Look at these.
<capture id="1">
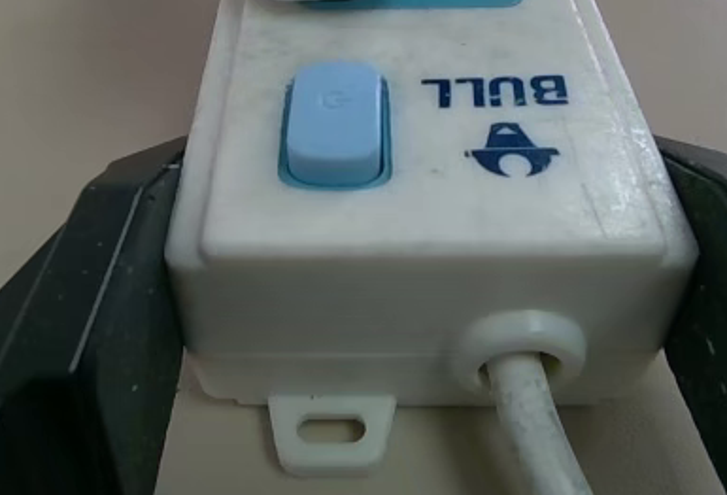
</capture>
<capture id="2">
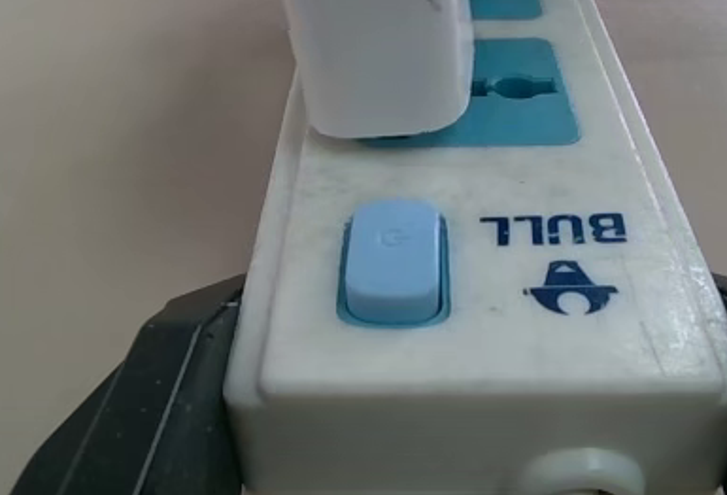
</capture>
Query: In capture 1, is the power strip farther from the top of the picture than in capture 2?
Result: No
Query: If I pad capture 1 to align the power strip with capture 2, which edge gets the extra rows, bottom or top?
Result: Top
